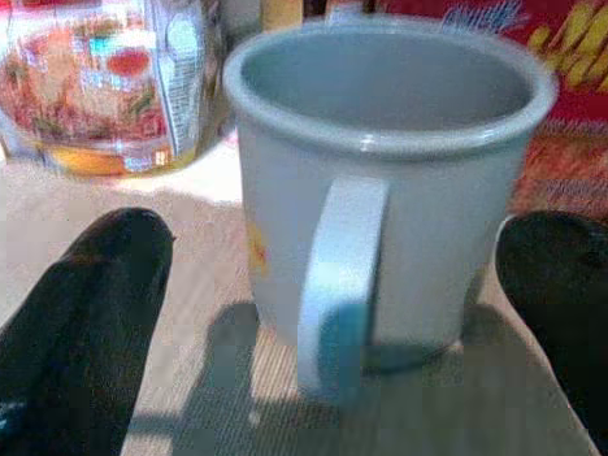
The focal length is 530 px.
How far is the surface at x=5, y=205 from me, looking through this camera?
21.1 centimetres.
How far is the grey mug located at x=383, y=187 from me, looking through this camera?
10.4 centimetres.
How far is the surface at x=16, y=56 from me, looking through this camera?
20.6 centimetres.
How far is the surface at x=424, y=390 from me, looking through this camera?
14.5 centimetres.
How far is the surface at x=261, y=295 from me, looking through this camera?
15.2 centimetres.
